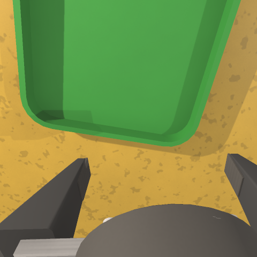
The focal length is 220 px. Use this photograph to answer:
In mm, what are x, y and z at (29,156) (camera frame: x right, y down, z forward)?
(-97, 28, 218)

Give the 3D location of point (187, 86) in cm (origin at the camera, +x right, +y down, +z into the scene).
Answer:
(4.8, -3.4, 17.3)

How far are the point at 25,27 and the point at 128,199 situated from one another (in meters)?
0.184

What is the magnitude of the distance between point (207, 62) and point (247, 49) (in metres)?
0.032

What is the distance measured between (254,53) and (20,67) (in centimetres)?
17.6

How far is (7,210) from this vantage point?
0.254 meters

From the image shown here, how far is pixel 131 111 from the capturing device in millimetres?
186

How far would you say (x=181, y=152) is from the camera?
20.6 cm

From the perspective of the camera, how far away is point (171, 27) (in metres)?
0.154

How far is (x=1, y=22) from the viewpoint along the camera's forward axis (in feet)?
0.536

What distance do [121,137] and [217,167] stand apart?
0.104m

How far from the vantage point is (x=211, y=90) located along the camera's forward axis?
0.177 metres

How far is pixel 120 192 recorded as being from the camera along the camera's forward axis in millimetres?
233

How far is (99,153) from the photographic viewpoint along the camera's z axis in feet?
0.695

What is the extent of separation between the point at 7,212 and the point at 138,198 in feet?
0.502

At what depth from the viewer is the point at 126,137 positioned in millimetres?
183

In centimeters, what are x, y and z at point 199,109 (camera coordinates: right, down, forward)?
(5.7, -1.5, 16.8)
